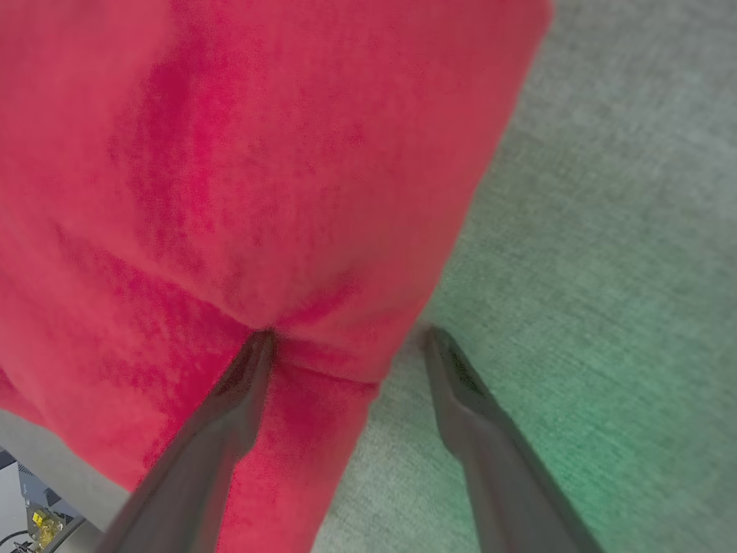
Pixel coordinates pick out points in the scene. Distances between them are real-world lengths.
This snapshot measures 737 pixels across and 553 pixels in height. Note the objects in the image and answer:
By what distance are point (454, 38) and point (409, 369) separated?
7.3cm

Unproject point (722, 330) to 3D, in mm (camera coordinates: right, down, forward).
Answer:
(72, 11, 81)

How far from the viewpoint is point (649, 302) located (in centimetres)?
8.2

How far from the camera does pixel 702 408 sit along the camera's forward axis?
84mm

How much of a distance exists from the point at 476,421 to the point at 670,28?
84 millimetres

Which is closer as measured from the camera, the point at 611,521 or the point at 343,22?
the point at 343,22

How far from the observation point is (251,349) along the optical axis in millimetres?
89

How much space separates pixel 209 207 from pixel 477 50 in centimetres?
6.5

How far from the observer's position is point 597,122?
7.8 centimetres

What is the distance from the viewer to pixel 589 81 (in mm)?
77

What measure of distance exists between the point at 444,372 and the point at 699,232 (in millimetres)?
58

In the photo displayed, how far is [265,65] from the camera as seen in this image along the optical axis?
7.5 centimetres

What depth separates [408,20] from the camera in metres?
0.070

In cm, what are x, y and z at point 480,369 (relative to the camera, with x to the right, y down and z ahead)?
(2.7, 2.2, 9.3)

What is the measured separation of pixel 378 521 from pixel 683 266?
10.4 centimetres

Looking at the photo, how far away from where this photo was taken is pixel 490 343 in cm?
9.1

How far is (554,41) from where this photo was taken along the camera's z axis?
76 millimetres

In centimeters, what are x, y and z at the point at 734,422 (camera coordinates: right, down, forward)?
(7.8, 3.1, 8.4)
